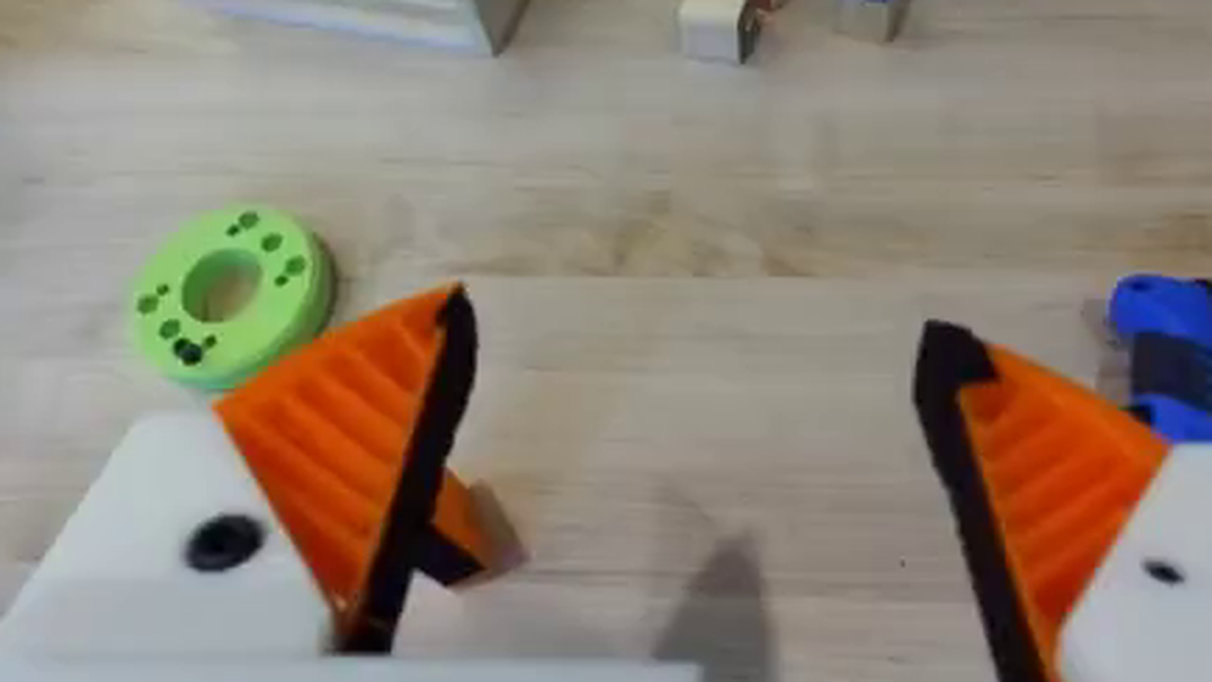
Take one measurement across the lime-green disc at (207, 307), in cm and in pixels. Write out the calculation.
Actual span ≈ 9.0 cm
Edge pixels: (140, 351), (317, 238)
Apparent span = √((317 - 140)² + (351 - 238)²) = 210 px
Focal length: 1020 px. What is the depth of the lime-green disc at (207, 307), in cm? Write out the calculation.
Depth = focal length × actual span / apparent span = 1020 × 9.0 / 210 = 43.7 cm
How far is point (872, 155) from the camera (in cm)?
47.7
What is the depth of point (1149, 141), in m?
0.464
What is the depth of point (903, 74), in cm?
49.7
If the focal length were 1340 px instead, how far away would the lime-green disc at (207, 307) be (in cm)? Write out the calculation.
Depth = focal length × actual span / apparent span = 1340 × 9.0 / 210 = 57.4 cm
